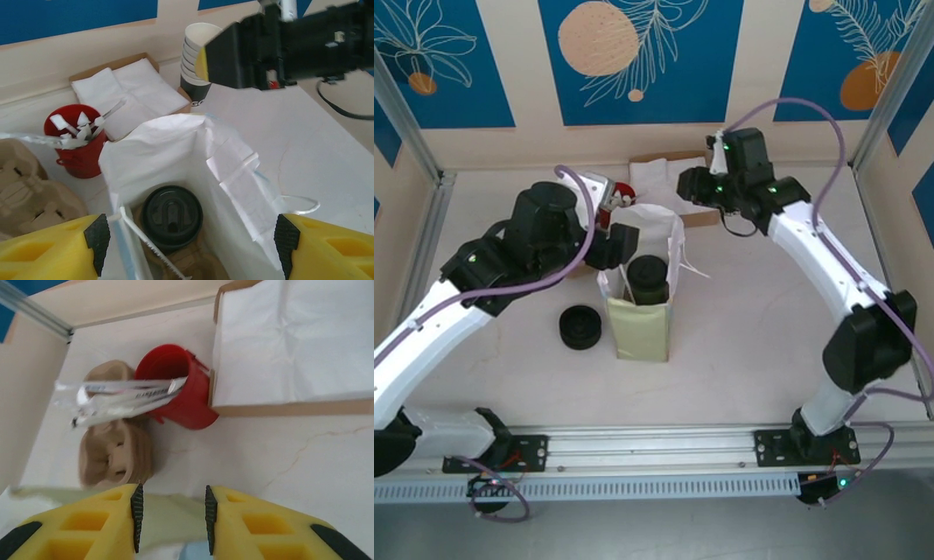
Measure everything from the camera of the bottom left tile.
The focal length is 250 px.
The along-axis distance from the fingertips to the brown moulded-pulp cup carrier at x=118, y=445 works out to twenty-eight centimetres.
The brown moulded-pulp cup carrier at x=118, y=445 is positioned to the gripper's left.
